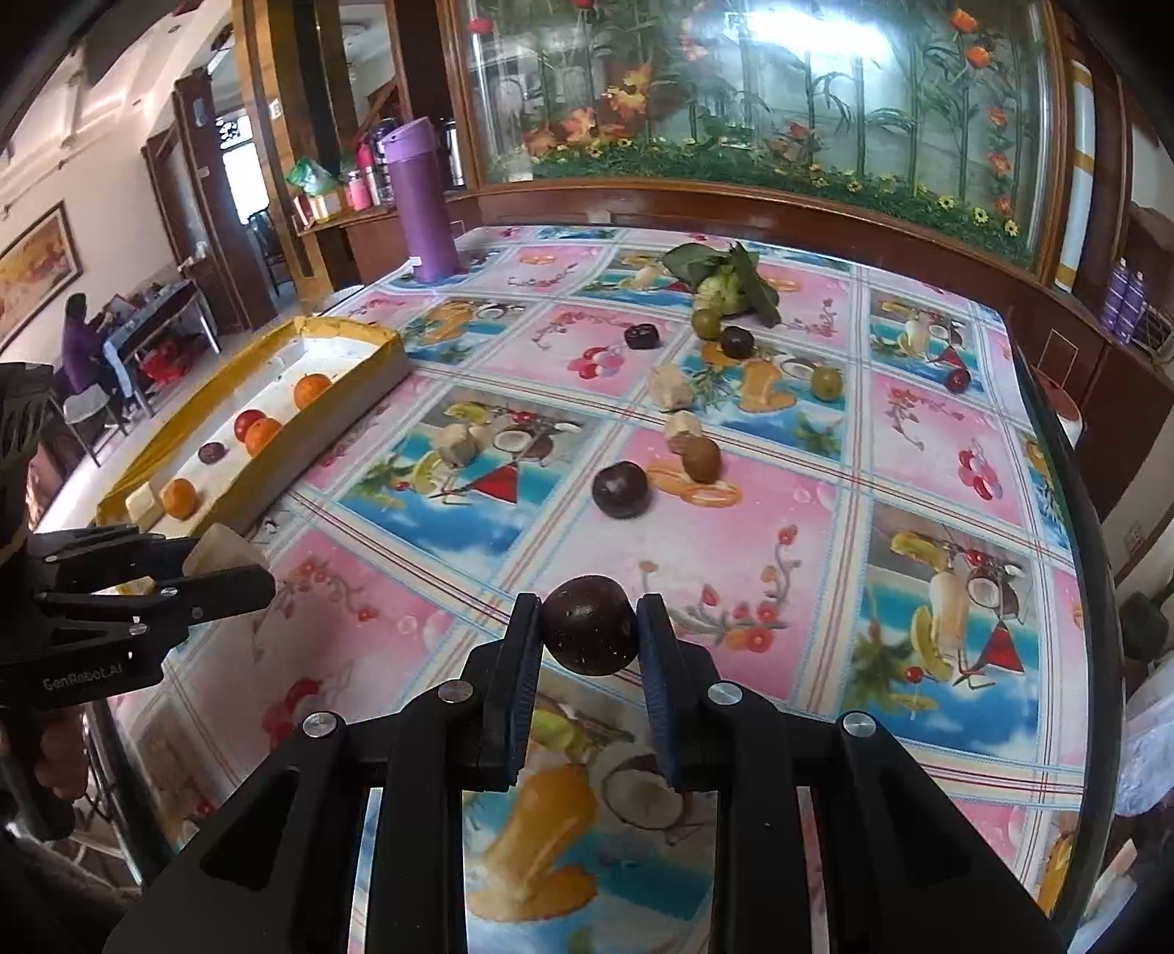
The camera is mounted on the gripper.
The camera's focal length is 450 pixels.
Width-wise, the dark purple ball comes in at 2.9 centimeters.
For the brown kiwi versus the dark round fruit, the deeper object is the brown kiwi.
